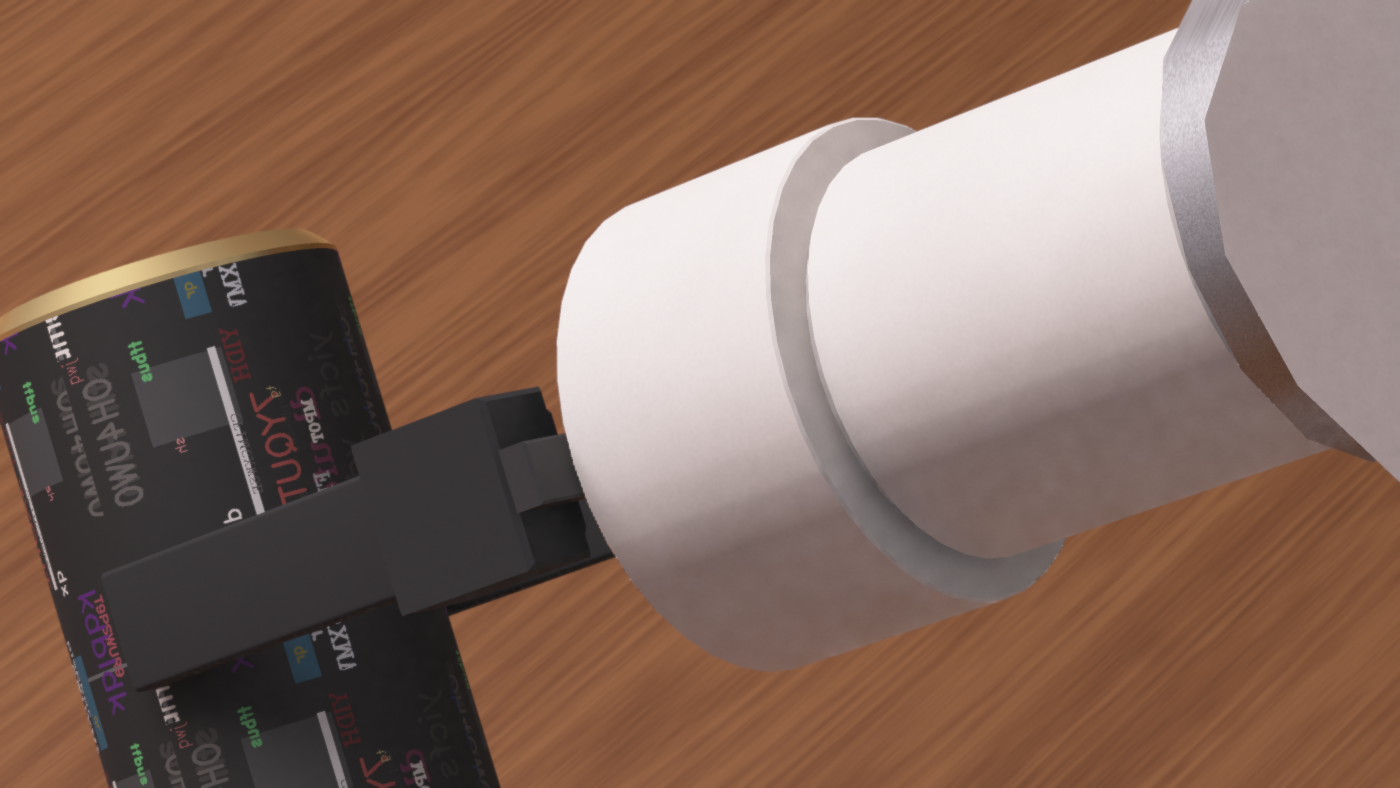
Please identify which of the surface at (268, 215) and the surface at (592, 294) is nearest the camera.
=> surface at (592, 294)
Which has more distance from the camera: the surface at (1225, 585) or the surface at (594, 350)?
=> surface at (1225, 585)
Tell me how far it is between the surface at (392, 599) and the surface at (806, 15). Give it in m. Roughly is fine.
=> 0.8
Camera-to-surface at (538, 646) range? Give it in m. Roughly is fine.
=> 1.5
For the surface at (392, 599) and the surface at (806, 15), which is farther from the camera?
=> surface at (806, 15)
How far off is the surface at (268, 215) from the surface at (538, 646)? Give it in m. Roughly is fine.
=> 0.2
